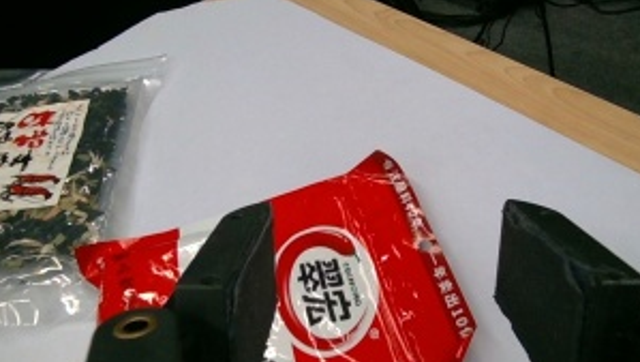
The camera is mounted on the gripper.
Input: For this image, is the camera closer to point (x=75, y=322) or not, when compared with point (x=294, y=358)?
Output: no
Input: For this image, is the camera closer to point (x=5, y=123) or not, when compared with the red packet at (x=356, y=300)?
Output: no
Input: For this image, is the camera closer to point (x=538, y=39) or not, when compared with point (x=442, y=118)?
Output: no
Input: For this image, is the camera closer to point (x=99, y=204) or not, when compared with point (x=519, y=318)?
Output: no
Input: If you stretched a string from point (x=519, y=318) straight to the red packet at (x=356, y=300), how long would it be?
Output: 19 centimetres
